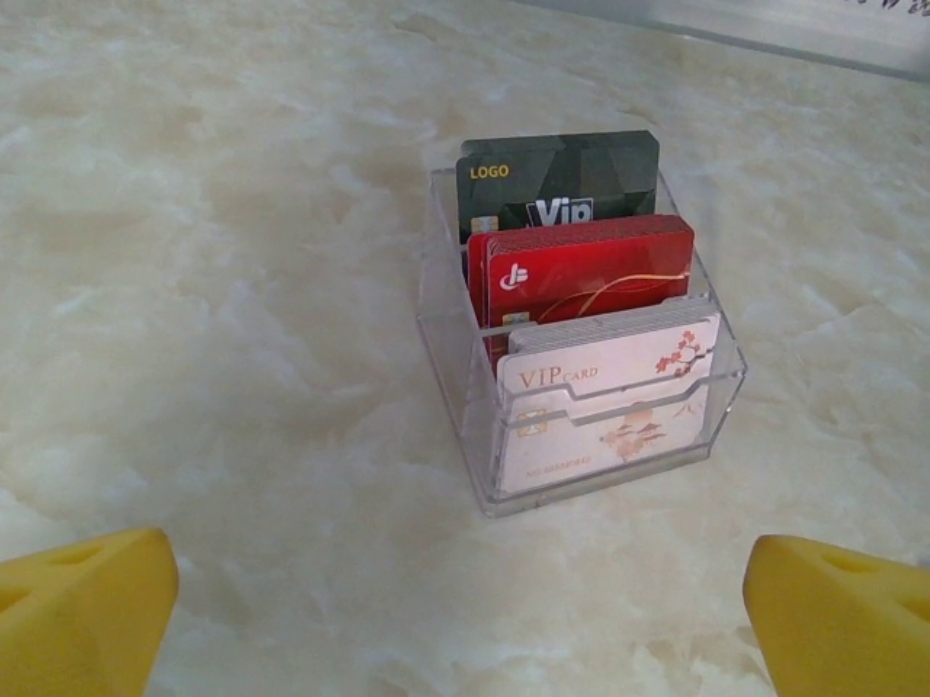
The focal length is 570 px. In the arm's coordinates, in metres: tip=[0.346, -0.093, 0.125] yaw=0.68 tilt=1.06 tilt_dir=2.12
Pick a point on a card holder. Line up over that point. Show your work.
Card holder: at (531, 458)
Where the gripper would land: (383, 648)
Error right in the picture ≈ 0.046 m
Error up in the picture ≈ 0.060 m
Picture right, in the arm's axes = (cos(yaw), sin(yaw)) = (cos(0.68), sin(0.68)) = (0.778, 0.629)
Picture up, in the arm's axes = (-sin(yaw), cos(yaw)) = (-0.629, 0.778)
Move = error right × picture right + error up × picture up = 0.046 × (0.778, 0.629) + 0.060 × (-0.629, 0.778) = (-0.002, 0.076) m
New position = tip + move = (0.346, -0.093) + (-0.002, 0.076) = (0.344, -0.017) m
Distance to move = √((-0.002)² + 0.076²) = 0.076 m
Already lined up (within 0.02 m)? 0.076 ≥ 0.02, so no
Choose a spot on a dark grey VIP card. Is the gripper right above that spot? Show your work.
Dark grey VIP card: at (599, 177)
Where the gripper would land: (383, 648)
Error right in the picture ≈ 0.066 m
Error up in the picture ≈ 0.161 m
Picture right, in the arm's axes = (cos(yaw), sin(yaw)) = (cos(0.68), sin(0.68)) = (0.778, 0.629)
Picture up, in the arm's axes = (-sin(yaw), cos(yaw)) = (-0.629, 0.778)
Move = error right × picture right + error up × picture up = 0.066 × (0.778, 0.629) + 0.161 × (-0.629, 0.778) = (-0.050, 0.167) m
New position = tip + move = (0.346, -0.093) + (-0.050, 0.167) = (0.296, 0.074) m
Distance to move = √((-0.050)² + 0.167²) = 0.174 m
Lined up (within 0.02 m)? 0.174 ≥ 0.02, so no
